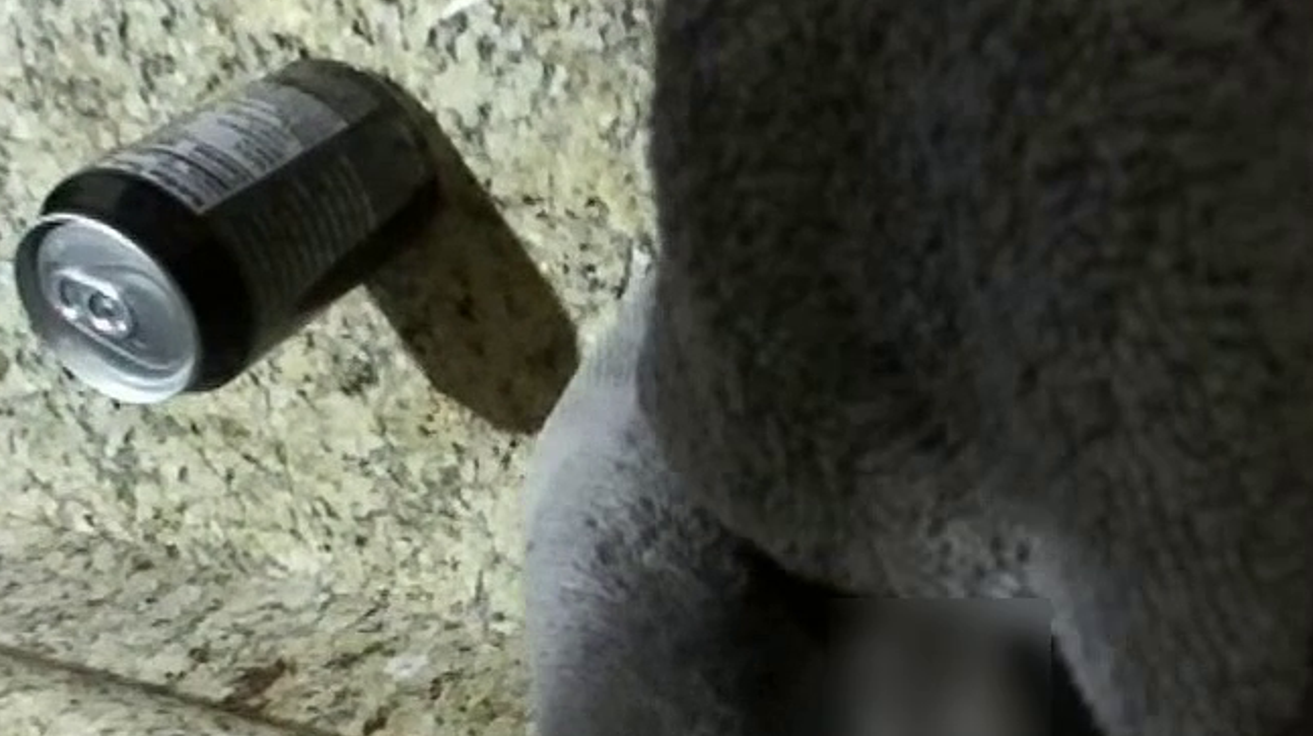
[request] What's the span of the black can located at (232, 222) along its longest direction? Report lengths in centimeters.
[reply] 13.1 cm
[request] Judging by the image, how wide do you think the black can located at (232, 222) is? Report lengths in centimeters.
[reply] 6.3 cm
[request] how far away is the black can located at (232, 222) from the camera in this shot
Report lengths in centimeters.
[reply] 39.4 cm
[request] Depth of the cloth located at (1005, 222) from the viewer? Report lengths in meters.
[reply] 0.147 m
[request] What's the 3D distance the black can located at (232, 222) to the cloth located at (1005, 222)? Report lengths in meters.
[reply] 0.312 m
